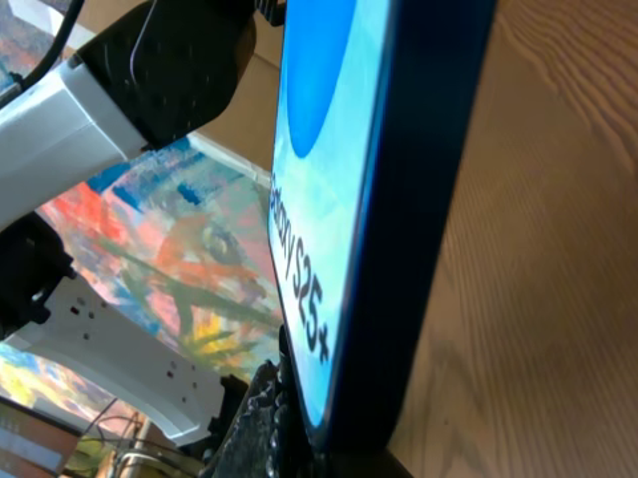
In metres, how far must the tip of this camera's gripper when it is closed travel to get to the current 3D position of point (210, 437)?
0.369

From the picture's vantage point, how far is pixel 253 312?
1.219 meters

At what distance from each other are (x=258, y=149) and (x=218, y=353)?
747mm

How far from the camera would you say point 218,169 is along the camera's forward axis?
94.4cm

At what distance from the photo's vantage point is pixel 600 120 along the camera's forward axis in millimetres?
397

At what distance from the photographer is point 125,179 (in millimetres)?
975

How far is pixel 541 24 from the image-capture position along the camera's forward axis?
1.812 feet

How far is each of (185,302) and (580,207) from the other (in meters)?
1.059

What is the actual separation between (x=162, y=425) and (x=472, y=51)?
433 mm

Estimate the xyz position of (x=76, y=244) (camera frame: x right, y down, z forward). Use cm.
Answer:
(-65.2, 1.6, 110.8)

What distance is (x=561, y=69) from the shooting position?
18.75 inches

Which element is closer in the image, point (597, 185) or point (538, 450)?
point (538, 450)

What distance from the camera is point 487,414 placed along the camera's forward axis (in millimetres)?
351

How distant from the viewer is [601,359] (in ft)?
0.975

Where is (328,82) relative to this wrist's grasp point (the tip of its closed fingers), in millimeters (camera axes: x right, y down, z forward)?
(9, -54, -40)

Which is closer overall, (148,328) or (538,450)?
(538,450)

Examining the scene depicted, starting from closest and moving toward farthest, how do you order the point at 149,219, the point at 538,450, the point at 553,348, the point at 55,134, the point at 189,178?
the point at 55,134
the point at 538,450
the point at 553,348
the point at 189,178
the point at 149,219

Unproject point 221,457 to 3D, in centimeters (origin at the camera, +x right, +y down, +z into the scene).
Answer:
(-1.4, 3.1, 6.0)

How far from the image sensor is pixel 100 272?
45.84 inches

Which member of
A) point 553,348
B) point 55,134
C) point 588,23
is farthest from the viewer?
point 588,23

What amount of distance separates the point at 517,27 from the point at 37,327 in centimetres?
66.5

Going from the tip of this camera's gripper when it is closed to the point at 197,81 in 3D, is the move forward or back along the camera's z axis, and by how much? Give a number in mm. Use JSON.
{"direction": "forward", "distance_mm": 93}

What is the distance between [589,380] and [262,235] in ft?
2.686

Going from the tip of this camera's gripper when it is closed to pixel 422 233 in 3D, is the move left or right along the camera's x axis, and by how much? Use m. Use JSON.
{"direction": "right", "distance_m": 0.017}

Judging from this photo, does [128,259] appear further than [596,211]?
Yes

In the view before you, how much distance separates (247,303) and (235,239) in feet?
0.741

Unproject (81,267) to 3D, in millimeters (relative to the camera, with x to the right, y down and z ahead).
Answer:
(-663, 80, 1154)
